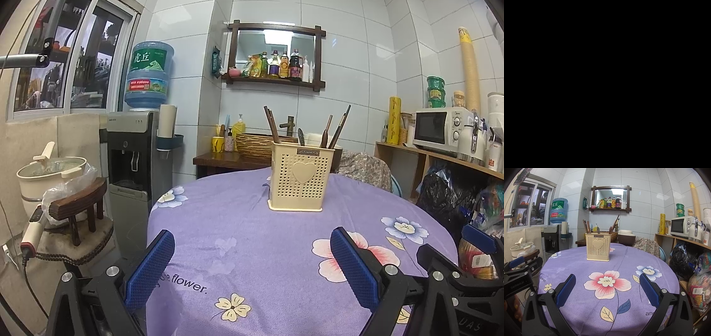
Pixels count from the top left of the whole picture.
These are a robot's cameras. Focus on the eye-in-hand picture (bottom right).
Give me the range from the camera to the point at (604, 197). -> I'd say 1268 mm.
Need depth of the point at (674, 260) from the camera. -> The camera is 600 mm from the point at (674, 260).
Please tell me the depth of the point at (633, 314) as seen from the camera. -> 141 mm, roughly.
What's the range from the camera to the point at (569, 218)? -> Looks like 1070 mm.
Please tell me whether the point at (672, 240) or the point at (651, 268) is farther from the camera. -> I think the point at (672, 240).
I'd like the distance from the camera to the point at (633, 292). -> About 220 mm.
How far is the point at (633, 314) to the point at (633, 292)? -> That's roughly 84 mm.
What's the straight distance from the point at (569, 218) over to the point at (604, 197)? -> I get 777 mm.
